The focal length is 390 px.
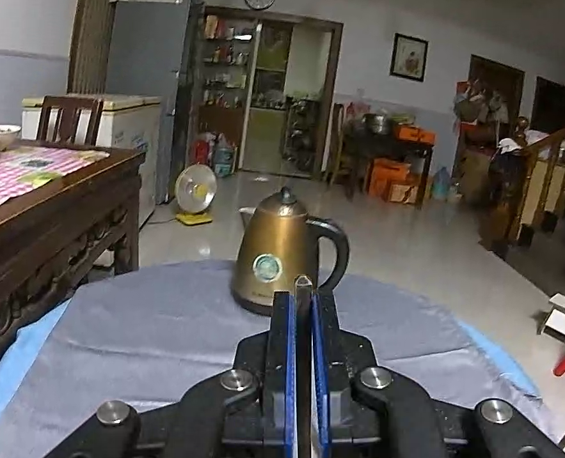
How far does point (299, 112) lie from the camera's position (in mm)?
5097

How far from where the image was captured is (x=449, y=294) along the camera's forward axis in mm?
2339

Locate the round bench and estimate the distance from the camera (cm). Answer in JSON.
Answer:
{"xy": [169, 338], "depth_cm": 62.7}

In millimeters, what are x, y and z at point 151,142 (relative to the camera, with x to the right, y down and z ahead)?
(-907, -583, 2562)

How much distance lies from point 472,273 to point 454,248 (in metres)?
0.53

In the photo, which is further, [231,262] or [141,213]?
[141,213]

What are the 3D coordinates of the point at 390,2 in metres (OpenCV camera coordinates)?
(1.395, -2.924, 4.361)

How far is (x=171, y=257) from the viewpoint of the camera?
7.621 ft

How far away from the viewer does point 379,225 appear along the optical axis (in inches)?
139.71

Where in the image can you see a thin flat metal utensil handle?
[304, 402]

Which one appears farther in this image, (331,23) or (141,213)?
(331,23)

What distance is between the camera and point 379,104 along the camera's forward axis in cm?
481.0

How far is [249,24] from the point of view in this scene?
14.687 ft

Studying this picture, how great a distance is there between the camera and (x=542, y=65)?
4676mm

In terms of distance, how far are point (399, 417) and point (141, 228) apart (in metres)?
2.79

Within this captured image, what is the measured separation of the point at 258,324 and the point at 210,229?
2224 mm

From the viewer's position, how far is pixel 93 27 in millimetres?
2421

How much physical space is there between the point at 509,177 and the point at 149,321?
3342 millimetres

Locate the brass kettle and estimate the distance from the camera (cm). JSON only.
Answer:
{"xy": [281, 254], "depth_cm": 72.2}

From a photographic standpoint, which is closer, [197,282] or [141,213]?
[197,282]
